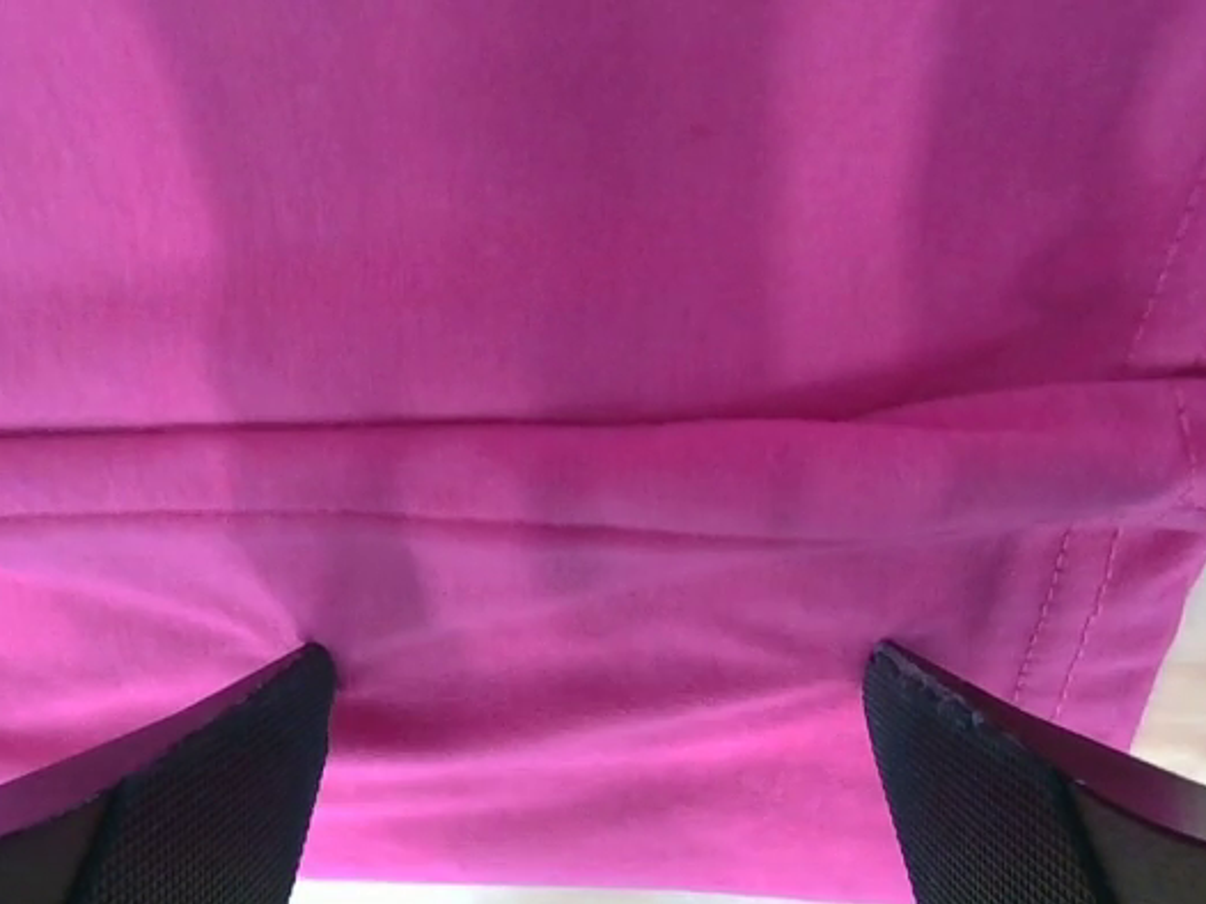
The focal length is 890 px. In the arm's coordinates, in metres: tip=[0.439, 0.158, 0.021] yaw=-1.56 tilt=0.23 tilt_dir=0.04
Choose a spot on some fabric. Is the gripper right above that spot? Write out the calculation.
Fabric: at (594, 365)
Going straight down, the gripper lands at: (600, 668)
Offset right in the image ≈ 0.000 m
Offset up in the image ≈ 0.056 m
Image right, in the arm's axes = (cos(yaw), sin(yaw)) = (cos(-1.56), sin(-1.56)) = (0.011, -1.000)
Image up, in the arm's axes = (-sin(yaw), cos(yaw)) = (1.000, 0.011)
Move = offset right · image right + offset up · image up = 0.000 · (0.011, -1.000) + 0.056 · (1.000, 0.011) = (0.056, 0.001) m
New position = tip + move = (0.439, 0.158) + (0.056, 0.001) = (0.495, 0.159) m
Length of the move = √(0.056² + 0.001²) = 0.056 m
Lined up (within 0.02 m)? 0.056 ≥ 0.02, so no
